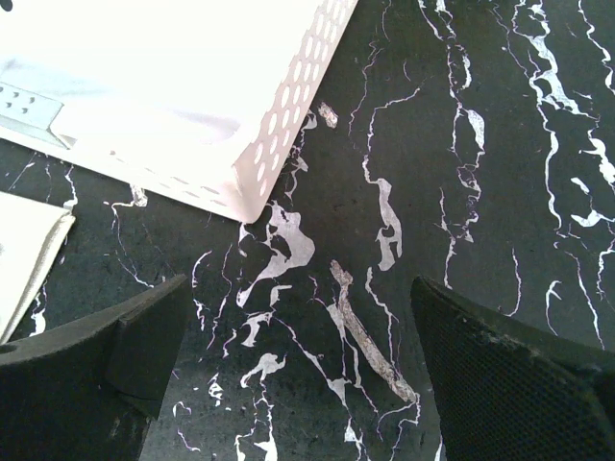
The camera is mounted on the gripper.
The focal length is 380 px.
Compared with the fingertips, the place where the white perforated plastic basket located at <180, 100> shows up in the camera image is higher.
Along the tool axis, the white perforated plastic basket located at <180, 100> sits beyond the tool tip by 0.13 m.
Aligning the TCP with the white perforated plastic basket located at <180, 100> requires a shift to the left.
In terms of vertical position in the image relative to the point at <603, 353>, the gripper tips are further up.
